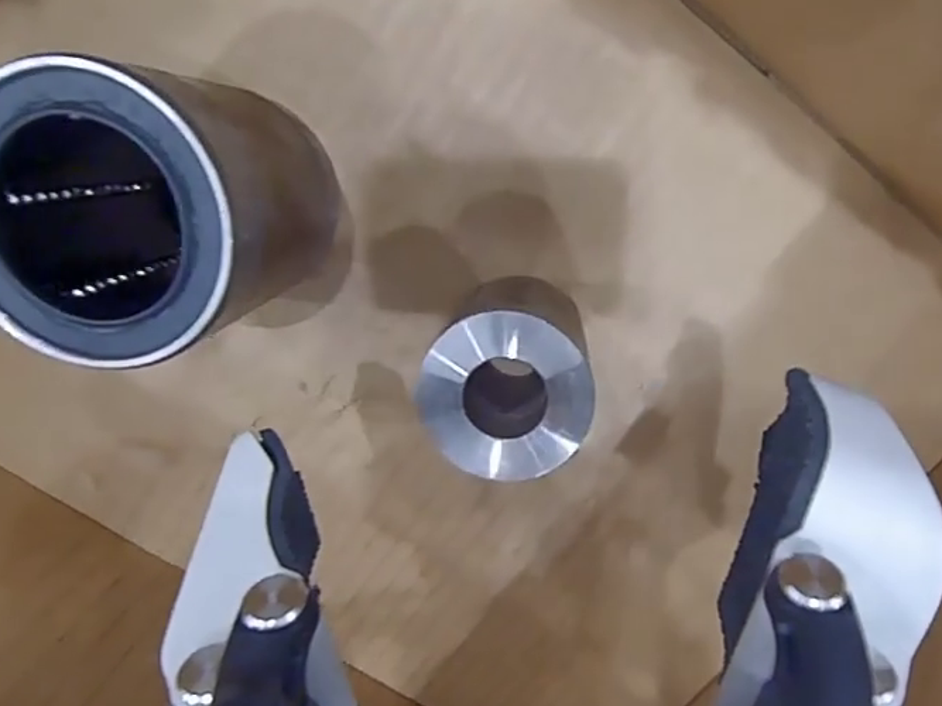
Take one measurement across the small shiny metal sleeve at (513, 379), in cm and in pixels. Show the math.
Physical size ≈ 3.7 cm
Edge pixels: (417, 404), (590, 360)
Size in the image = sqrt((590 - 417)^2 + (404 - 360)^2) = 179 px
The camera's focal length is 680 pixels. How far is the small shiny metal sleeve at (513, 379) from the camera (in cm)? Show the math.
Distance = focal length * physical size / size in the image = 680 * 3.7 / 179 = 14.1 cm
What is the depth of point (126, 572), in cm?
19.8
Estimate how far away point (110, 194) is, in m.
0.14
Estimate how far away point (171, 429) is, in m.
0.20
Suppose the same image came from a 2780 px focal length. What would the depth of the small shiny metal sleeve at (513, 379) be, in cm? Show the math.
Distance = focal length * physical size / size in the image = 2780 * 3.7 / 179 = 57.5 cm
